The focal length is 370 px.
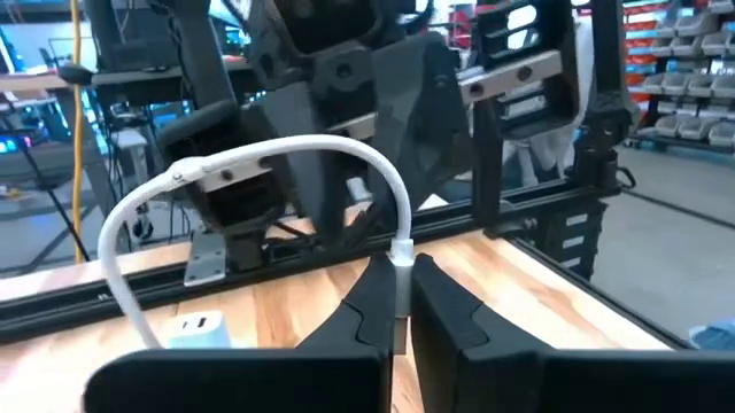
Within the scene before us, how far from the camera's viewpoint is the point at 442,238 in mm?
579

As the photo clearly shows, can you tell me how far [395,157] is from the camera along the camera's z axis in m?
0.140

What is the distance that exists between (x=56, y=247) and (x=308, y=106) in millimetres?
2929

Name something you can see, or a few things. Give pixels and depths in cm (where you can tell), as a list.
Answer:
- small pale collar [400, 252]: 10.3 cm
- white USB cable [333, 146]

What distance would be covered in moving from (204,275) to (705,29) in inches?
159.62

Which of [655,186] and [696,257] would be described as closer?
[696,257]

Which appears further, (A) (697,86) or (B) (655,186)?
(A) (697,86)

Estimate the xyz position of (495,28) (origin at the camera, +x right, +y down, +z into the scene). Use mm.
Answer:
(54, -79, 161)

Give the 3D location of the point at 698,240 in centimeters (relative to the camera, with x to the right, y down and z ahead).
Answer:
(168.6, 15.5, 189.4)

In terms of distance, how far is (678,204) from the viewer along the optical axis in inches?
90.11

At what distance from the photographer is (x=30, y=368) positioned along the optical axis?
387 millimetres

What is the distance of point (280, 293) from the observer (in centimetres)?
47.9

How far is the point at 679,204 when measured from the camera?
228.8cm

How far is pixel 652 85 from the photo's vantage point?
3.276 meters

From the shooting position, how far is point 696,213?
7.043 feet

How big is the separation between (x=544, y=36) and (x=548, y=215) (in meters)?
0.524

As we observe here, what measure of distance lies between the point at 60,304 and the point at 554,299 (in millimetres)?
606

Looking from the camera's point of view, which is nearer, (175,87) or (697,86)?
(175,87)
